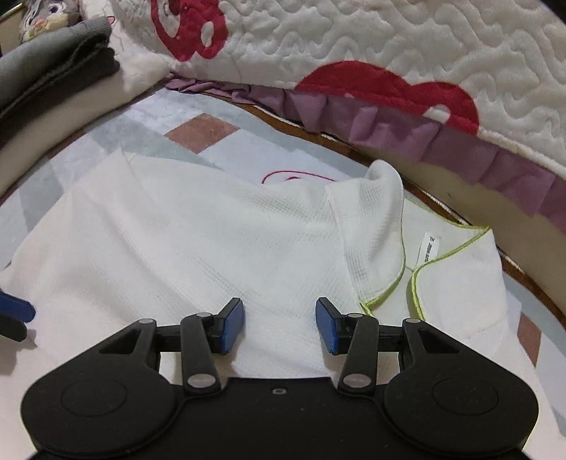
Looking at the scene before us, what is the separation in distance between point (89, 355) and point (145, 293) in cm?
10.5

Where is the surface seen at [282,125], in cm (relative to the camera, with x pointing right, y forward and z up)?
(0.3, 29.2, 14.2)

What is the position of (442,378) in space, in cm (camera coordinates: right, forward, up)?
(4.2, 5.2, -3.4)

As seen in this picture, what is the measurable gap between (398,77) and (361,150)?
0.307ft

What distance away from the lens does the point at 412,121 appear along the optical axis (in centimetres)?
20.1

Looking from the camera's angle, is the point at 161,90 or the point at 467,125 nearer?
the point at 467,125

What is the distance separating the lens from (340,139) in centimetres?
27.8

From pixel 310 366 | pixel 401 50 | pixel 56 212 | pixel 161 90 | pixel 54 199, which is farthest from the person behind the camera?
pixel 161 90

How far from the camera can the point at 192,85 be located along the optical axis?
0.346 metres

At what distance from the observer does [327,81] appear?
229mm

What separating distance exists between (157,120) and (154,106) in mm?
51

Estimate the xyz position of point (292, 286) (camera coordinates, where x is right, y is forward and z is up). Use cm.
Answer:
(0.8, 16.5, -2.6)

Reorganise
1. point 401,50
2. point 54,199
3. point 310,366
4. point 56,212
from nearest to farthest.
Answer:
point 310,366 → point 401,50 → point 56,212 → point 54,199

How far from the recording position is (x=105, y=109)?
0.990 feet

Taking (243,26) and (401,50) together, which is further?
(243,26)

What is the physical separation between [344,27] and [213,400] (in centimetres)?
27.7

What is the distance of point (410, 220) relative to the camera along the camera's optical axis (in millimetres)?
221

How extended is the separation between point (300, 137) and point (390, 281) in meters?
0.187

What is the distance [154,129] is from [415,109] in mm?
295

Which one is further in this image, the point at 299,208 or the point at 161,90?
the point at 161,90

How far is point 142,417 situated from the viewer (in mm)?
43

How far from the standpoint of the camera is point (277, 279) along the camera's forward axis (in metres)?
0.168

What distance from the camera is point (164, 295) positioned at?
158mm
